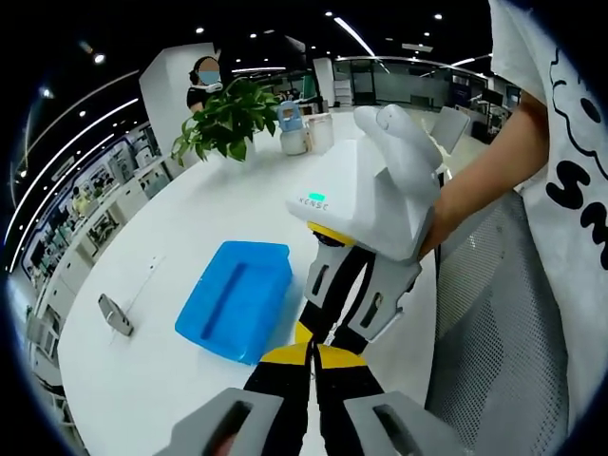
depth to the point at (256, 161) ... 70.7 centimeters
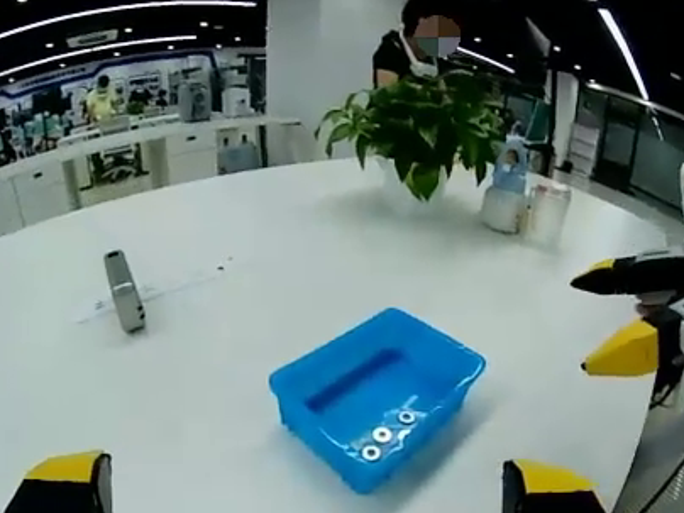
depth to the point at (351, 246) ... 62.7 centimeters
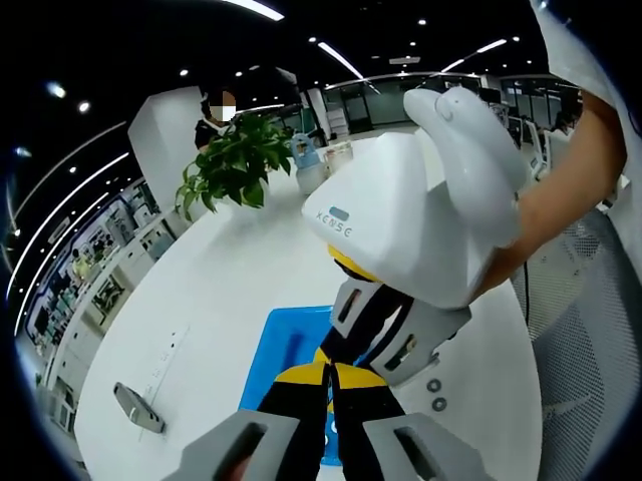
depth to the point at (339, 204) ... 6.5 centimeters
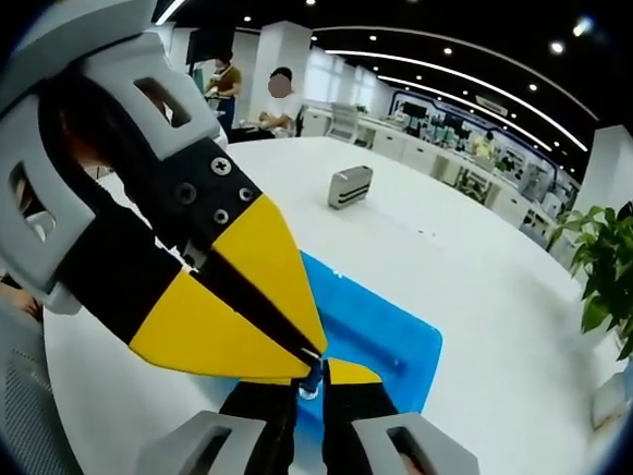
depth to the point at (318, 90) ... 434.5 centimeters
